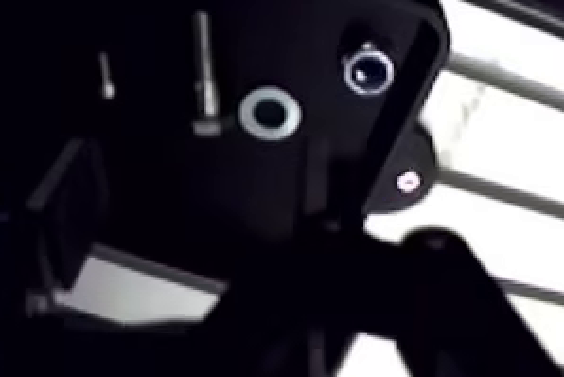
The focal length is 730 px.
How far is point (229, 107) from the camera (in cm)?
28.1
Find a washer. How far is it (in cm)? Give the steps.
Position in the image: (269, 112)
Edge pixels: (237, 113), (301, 113)
Span in the image = 301 - 237 = 64 px
Actual span ≈ 2.5 cm
Distance from the camera = focal length * actual span / span in the image = 730 * 2.5 / 64 = 28.5 cm
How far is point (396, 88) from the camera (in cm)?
27.1
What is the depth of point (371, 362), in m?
0.361
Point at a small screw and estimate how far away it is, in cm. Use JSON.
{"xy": [106, 76], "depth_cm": 27.0}
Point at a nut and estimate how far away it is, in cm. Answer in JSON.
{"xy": [364, 69], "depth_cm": 26.4}
